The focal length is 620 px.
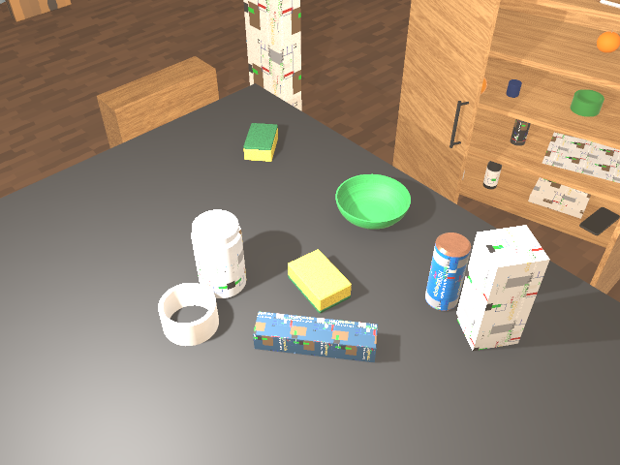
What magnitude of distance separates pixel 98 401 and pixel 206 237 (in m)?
0.291

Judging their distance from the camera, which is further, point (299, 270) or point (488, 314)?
point (299, 270)

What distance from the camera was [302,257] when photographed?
3.534 ft

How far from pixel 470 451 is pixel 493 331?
18.6 cm

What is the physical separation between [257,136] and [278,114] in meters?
0.148

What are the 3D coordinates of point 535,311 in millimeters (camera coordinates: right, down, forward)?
(367, 129, 1038)

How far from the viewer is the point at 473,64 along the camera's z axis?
1.792 meters

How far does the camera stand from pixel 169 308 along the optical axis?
1012 mm

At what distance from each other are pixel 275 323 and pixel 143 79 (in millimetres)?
1853

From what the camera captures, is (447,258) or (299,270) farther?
(299,270)

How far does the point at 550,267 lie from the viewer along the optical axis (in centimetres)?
110.9

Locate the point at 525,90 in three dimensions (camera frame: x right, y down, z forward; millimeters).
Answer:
(748, -494, 2212)

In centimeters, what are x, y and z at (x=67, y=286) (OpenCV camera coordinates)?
(-42.5, 9.4, 107.5)

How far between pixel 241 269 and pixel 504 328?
0.421 meters

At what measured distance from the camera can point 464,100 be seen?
188.1cm

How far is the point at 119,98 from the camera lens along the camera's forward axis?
7.980 feet

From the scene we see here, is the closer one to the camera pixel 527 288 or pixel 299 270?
pixel 527 288

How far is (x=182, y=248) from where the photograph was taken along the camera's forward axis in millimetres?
1143

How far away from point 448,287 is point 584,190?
1.357m

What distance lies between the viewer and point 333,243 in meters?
1.153

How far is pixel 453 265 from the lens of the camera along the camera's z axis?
96.0 centimetres
